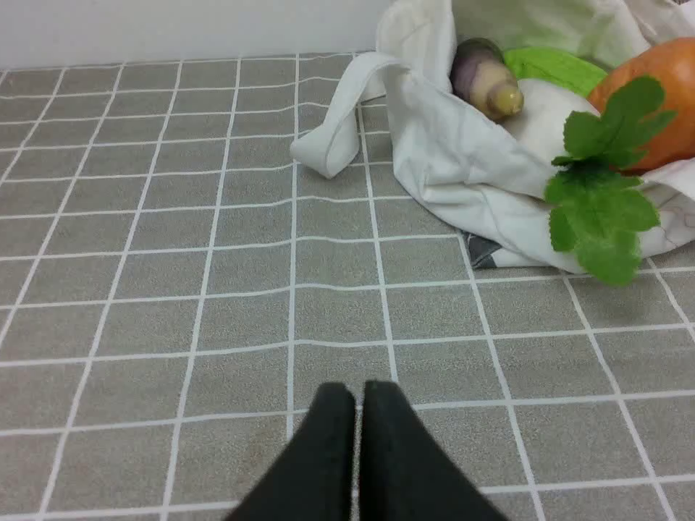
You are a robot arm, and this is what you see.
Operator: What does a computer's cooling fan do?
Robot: It moves air through the computer to carry heat away from its parts.
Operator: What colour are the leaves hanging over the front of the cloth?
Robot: Green
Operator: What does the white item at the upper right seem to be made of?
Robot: Fabric
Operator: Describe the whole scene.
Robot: A grey surface marked with a grid of white lines fills most of the view. At the upper right, a white cloth bag holds several items that look like vegetables, including a rounded orange one, with green leaves hanging over the front. The dark tips of a gripper show at the bottom edge.
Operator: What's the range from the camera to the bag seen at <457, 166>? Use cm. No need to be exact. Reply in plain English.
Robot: The camera is separated from the bag seen at <457, 166> by 35 cm.
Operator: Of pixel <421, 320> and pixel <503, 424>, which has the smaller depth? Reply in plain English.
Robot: From the camera's viewpoint, the closer of pixel <421, 320> and pixel <503, 424> is pixel <503, 424>.
